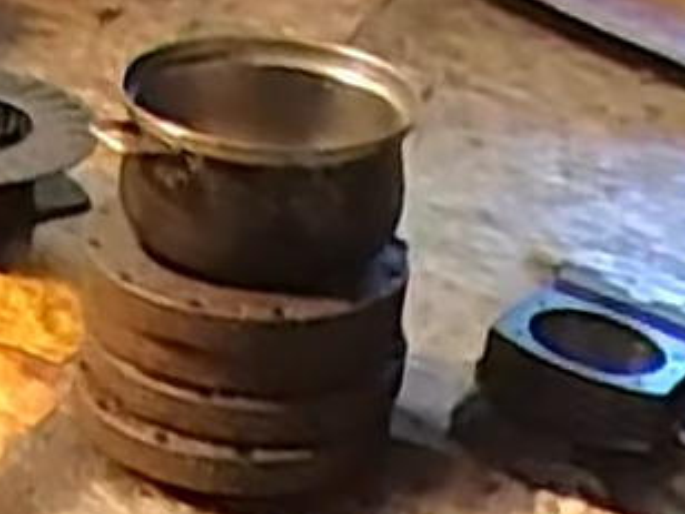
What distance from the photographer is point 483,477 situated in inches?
55.03

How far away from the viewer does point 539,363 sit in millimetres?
1485

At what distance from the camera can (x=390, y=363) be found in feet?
4.461

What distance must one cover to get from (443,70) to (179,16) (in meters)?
0.397

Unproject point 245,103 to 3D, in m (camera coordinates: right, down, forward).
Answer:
(-0.082, -0.130, 1.449)

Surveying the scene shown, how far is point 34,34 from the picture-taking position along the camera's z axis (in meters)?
2.230

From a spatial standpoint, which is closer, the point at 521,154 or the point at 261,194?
the point at 261,194

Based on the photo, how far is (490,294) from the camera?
68.89 inches

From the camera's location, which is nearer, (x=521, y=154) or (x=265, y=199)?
(x=265, y=199)

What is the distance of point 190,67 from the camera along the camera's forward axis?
1.384m

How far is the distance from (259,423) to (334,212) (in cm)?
16.8

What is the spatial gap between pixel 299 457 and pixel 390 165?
232 millimetres

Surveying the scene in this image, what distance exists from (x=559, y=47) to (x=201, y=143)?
3.500 feet

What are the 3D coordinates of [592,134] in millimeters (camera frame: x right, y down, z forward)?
(302, -148, 2099)

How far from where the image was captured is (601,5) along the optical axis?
7.797 ft

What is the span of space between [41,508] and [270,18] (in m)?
1.116

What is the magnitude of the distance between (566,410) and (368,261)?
0.834 ft

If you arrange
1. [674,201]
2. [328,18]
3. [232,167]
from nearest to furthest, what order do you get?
[232,167] < [674,201] < [328,18]

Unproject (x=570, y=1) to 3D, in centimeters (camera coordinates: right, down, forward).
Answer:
(30.9, -34.7, 234.2)

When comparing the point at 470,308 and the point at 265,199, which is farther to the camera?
the point at 470,308

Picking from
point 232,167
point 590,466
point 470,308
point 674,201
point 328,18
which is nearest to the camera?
point 232,167

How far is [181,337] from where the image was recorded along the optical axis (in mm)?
1299

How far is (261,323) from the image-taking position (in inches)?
50.81
